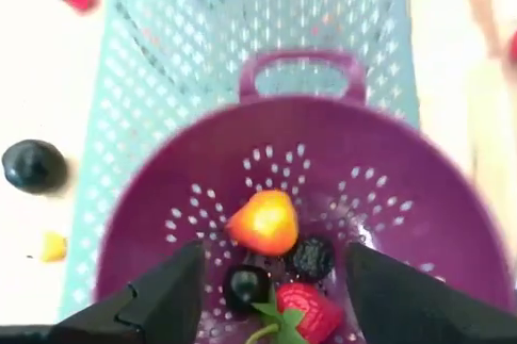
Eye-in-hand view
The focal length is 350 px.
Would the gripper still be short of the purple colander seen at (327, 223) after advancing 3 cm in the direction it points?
Yes

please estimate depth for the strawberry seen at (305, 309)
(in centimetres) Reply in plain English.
Measured from the camera, the strawberry seen at (305, 309) is 15.6 cm away.

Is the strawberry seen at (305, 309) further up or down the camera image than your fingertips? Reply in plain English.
The strawberry seen at (305, 309) is further down in the camera image.

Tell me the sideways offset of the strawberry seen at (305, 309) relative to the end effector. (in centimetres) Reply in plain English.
To be in line with the strawberry seen at (305, 309), the fingertips should slide 1.8 cm right.

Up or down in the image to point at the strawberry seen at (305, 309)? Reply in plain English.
In the gripper's camera frame, the direction toward the strawberry seen at (305, 309) is down.

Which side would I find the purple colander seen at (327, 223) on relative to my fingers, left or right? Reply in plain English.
With the gripper as reference, the purple colander seen at (327, 223) sits to the right.

